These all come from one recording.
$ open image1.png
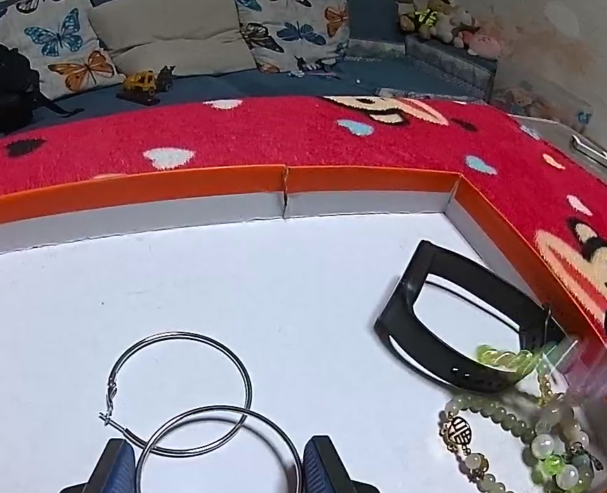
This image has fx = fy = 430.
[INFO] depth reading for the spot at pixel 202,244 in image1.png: 19.6cm
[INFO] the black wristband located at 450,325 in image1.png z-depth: 19.0cm
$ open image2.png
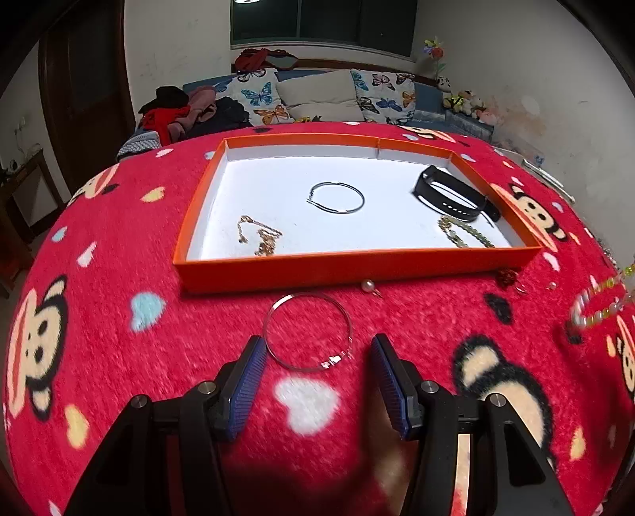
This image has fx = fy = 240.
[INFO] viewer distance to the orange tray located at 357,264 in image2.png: 13.8cm
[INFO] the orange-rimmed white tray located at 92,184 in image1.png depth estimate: 17.5cm
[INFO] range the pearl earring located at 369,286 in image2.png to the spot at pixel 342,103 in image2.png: 180.9cm
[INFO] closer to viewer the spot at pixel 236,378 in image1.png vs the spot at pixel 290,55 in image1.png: The spot at pixel 236,378 in image1.png
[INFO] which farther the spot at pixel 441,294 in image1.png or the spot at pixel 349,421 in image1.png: The spot at pixel 441,294 in image1.png
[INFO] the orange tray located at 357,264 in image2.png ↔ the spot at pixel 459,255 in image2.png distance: 7.3cm
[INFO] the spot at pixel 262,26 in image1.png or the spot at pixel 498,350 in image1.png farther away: The spot at pixel 262,26 in image1.png
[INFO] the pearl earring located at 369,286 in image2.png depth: 15.0cm
